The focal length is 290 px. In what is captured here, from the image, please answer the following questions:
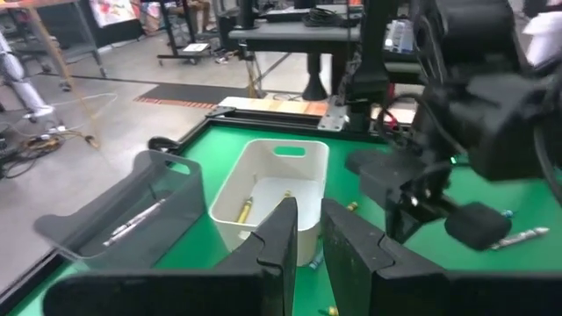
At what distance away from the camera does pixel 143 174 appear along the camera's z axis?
494 millimetres

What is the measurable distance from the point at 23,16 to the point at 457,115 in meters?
5.236

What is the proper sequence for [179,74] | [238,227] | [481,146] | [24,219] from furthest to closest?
[179,74] → [24,219] → [238,227] → [481,146]

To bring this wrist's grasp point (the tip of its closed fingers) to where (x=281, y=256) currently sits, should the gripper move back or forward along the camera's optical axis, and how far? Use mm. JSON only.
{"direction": "back", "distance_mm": 48}

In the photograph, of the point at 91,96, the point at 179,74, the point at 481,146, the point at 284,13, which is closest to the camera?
the point at 481,146

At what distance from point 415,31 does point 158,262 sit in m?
0.424

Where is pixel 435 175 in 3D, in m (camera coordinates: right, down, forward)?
(0.153, 0.015, 0.286)

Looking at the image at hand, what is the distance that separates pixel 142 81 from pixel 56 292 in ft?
13.731

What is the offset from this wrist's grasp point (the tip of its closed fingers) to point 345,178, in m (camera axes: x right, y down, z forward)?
(0.102, 0.014, 0.407)

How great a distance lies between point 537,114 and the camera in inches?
7.66

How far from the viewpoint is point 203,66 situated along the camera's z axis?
13.019ft

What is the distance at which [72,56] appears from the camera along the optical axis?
147.84 inches

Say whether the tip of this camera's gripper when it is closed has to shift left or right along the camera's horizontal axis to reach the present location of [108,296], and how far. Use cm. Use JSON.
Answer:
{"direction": "left", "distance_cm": 3.2}

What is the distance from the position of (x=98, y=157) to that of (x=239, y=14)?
1916mm

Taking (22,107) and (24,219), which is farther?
(22,107)

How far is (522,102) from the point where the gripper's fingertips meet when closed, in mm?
188

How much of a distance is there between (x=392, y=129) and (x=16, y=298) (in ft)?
2.202

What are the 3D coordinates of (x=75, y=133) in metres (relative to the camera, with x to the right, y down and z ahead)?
(-1.906, -0.246, 2.587)

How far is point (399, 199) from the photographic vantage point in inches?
10.38

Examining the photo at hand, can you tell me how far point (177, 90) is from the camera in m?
3.291

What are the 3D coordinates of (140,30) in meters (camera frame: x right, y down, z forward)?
(-2.711, -2.464, 5.330)

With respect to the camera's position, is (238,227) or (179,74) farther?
(179,74)

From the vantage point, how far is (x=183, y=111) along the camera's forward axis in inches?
111.78

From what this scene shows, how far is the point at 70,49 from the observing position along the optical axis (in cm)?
375.8

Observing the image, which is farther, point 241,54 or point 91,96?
point 91,96

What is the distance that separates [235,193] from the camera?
435 millimetres

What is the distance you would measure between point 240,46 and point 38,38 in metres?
4.164
